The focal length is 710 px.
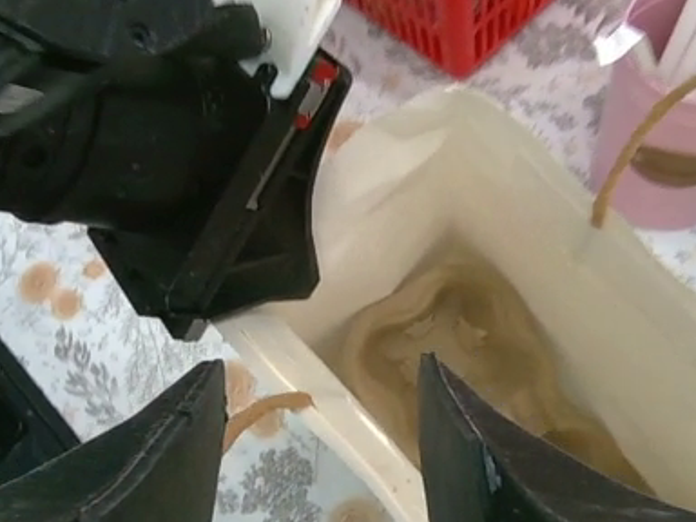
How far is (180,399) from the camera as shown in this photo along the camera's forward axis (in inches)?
4.51

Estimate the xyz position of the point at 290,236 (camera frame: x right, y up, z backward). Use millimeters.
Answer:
(-22, 9, -270)

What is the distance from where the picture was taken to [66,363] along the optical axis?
589 mm

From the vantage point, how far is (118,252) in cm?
23.2

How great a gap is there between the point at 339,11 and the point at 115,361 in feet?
1.283

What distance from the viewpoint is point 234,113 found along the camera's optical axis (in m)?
0.206

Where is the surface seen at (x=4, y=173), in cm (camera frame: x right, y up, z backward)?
(-8.1, 2.1, -16.6)

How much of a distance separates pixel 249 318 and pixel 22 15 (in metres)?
0.189

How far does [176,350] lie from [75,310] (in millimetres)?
108

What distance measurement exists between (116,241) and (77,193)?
0.168ft

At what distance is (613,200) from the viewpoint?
21.36 inches

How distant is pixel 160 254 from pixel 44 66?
0.400 ft

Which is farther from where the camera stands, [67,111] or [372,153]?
[372,153]

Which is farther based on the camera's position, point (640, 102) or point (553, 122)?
point (553, 122)

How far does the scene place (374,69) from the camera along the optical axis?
25.94 inches

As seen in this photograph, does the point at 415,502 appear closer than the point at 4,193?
No

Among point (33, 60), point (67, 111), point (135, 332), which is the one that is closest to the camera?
point (33, 60)

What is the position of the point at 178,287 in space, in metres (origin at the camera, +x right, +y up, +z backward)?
(-0.051, -0.008, -0.213)

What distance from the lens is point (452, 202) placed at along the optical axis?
356 mm

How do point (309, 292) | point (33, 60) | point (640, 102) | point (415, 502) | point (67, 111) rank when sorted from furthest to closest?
point (640, 102), point (309, 292), point (415, 502), point (67, 111), point (33, 60)

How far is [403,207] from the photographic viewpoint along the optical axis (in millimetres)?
340

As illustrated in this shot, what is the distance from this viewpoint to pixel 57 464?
88 millimetres

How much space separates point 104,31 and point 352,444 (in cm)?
18.9
